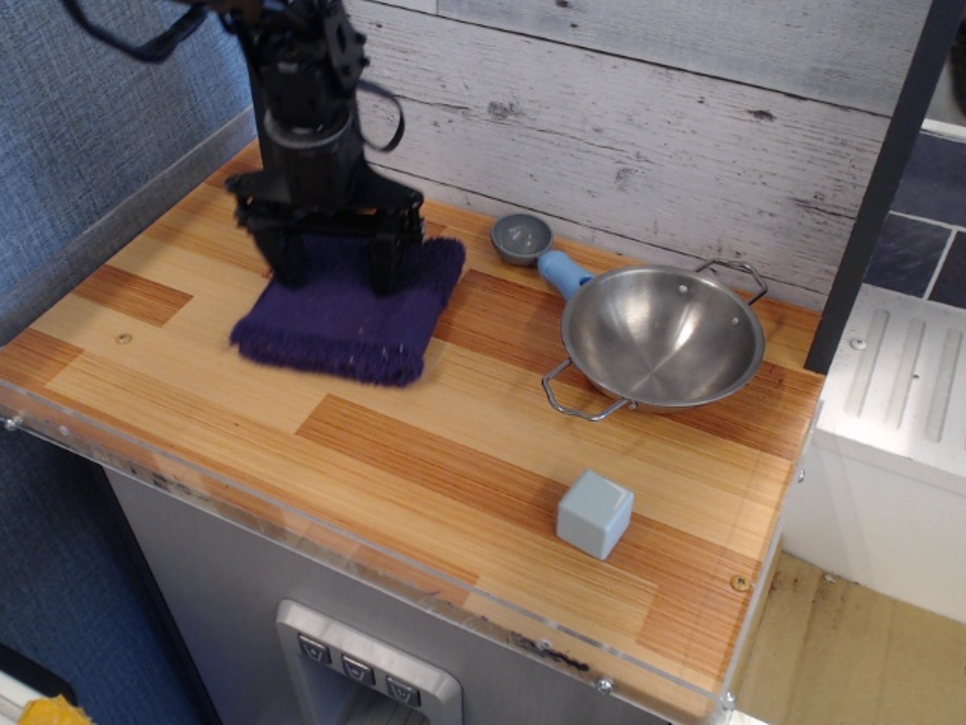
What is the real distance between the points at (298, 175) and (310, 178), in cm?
0.6
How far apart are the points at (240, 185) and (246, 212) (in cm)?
1.7
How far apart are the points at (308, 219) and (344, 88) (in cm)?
8.8
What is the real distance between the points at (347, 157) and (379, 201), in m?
0.027
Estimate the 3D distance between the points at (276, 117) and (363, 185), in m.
0.062
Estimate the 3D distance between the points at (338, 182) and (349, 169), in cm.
1.5
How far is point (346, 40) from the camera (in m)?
0.414
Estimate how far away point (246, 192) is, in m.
0.475
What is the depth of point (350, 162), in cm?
46.9
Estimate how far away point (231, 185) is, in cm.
47.9
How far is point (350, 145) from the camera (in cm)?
46.6
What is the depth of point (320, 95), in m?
0.417
